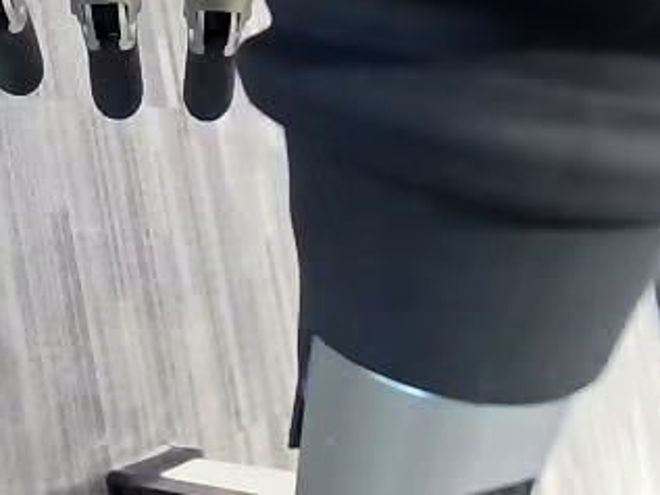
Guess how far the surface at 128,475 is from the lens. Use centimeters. ~62.4 centimeters
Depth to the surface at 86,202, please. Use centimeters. ~62.9 centimeters
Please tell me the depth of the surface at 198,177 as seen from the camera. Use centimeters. ~74.1 centimeters
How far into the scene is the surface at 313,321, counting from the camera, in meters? ~0.080 meters
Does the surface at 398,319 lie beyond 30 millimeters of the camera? Yes
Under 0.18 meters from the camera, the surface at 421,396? Yes
